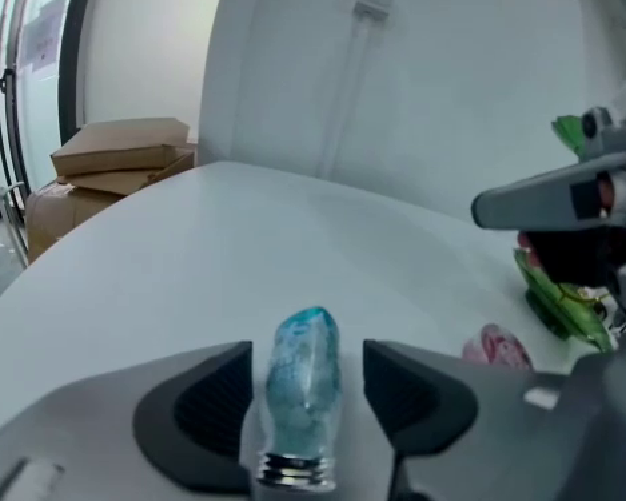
1. Farther one, the spot at pixel (251,116) or the spot at pixel (292,207)?
The spot at pixel (251,116).
2. What's the distance from my viewpoint to the spot at pixel (397,330)?
About 0.169 m.
3. How much farther off is the spot at pixel (248,107) than the spot at pixel (160,241)?
About 0.253 m.
